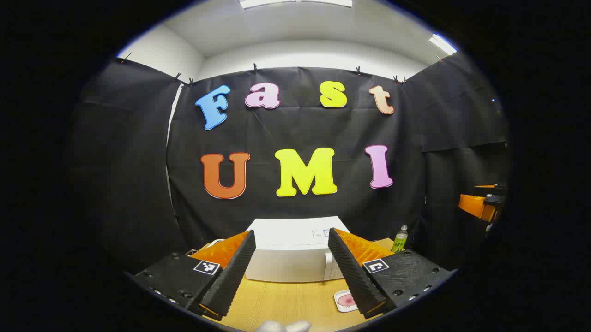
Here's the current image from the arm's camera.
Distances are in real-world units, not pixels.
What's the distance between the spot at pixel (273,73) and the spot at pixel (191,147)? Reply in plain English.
30.3 inches or so.
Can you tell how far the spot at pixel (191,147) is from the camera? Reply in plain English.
I'd estimate 28.8 inches.
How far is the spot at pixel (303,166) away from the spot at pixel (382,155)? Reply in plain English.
Looks like 19.4 inches.
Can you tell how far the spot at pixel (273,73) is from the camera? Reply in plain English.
The depth is 32.0 inches.
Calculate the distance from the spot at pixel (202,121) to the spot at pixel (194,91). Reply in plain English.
Around 13.3 inches.
